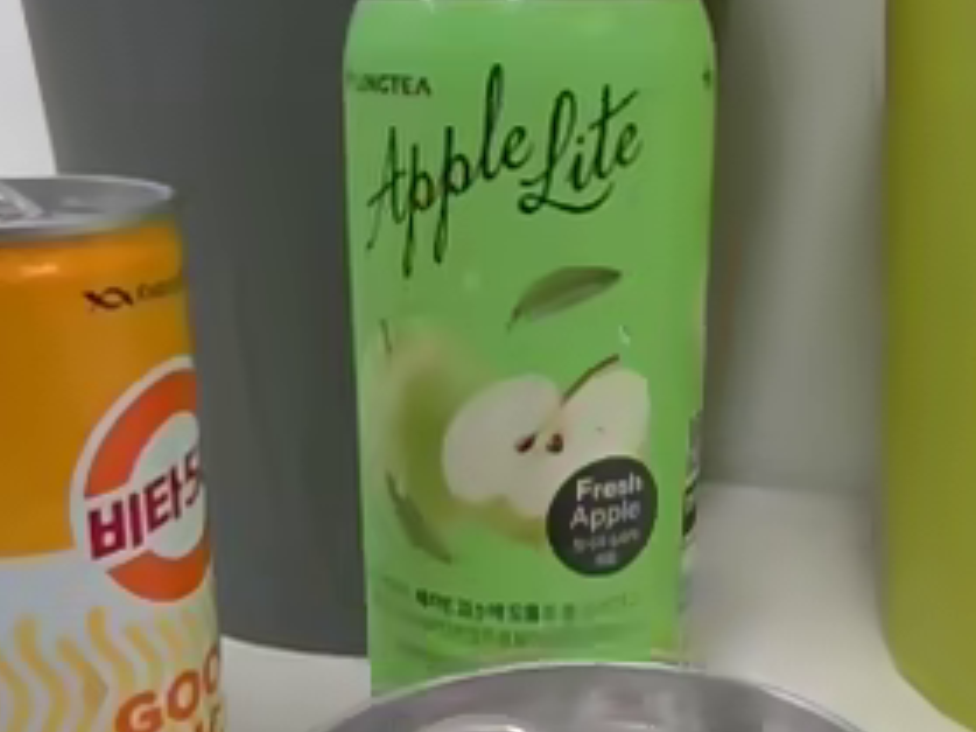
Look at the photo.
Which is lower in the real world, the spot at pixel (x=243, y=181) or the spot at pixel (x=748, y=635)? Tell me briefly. It's the spot at pixel (x=748, y=635).
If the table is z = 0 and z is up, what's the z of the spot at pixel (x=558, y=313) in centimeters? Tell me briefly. It's 11.3 cm up.
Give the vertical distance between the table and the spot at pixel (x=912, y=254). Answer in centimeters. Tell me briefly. Its height is 10.8 cm.
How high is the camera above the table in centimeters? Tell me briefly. The camera is at 16.2 cm.
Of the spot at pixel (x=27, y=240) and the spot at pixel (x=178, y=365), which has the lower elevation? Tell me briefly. It's the spot at pixel (x=178, y=365).
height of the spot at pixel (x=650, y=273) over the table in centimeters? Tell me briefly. It's 11.9 cm up.
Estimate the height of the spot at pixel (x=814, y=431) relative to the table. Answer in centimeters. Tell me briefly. Its height is 2.1 cm.
